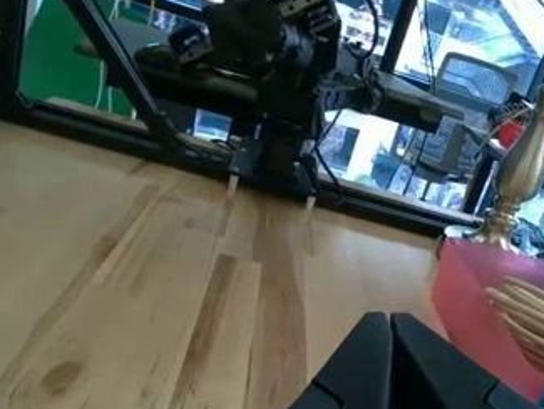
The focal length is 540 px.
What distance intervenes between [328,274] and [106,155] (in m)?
0.34

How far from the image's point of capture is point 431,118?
1135 millimetres

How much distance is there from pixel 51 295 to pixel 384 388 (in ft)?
1.27

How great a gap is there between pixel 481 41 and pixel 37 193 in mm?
3379

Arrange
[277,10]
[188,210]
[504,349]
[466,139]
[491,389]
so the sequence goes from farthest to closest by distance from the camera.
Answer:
[466,139], [188,210], [277,10], [504,349], [491,389]

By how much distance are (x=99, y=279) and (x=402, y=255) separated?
38.0 cm

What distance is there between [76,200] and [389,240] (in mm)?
380

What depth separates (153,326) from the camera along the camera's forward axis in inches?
15.99

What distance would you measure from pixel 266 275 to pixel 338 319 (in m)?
0.09

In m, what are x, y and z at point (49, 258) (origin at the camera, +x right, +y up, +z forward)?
(-0.176, -0.045, 0.460)

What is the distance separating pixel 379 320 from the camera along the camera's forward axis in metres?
0.10

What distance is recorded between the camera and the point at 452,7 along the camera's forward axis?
3.36 metres

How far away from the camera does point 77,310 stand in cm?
40.3

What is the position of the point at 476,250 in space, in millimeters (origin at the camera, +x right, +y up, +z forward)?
(223, -50, 568)

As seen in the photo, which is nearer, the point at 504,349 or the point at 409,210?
the point at 504,349

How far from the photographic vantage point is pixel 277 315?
18.27 inches

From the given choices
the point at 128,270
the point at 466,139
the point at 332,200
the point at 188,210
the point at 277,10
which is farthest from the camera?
the point at 466,139

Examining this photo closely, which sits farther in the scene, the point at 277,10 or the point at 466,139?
the point at 466,139

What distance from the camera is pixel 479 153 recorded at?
2.74 m

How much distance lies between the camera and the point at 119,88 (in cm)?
72.7

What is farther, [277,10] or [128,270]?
[277,10]

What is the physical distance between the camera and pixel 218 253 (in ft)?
1.80

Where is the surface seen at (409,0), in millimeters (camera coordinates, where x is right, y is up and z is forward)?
(387, 567, 1515)
